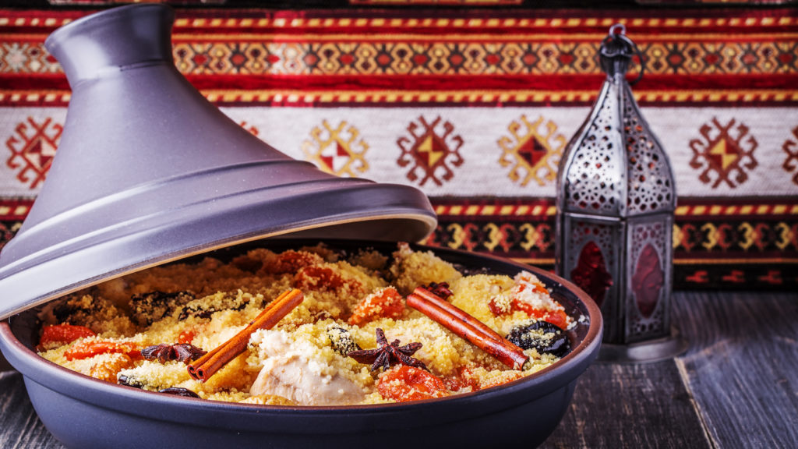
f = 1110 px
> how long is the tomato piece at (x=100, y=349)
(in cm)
roughly 3.5 centimetres
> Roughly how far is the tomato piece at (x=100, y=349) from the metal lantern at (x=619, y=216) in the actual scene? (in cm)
roughly 33.2 centimetres
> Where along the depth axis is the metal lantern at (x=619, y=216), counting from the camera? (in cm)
roughly 68.6 centimetres
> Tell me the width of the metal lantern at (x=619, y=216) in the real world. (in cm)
roughly 7.3 centimetres
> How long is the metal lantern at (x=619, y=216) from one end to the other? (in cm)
roughly 21.0 centimetres
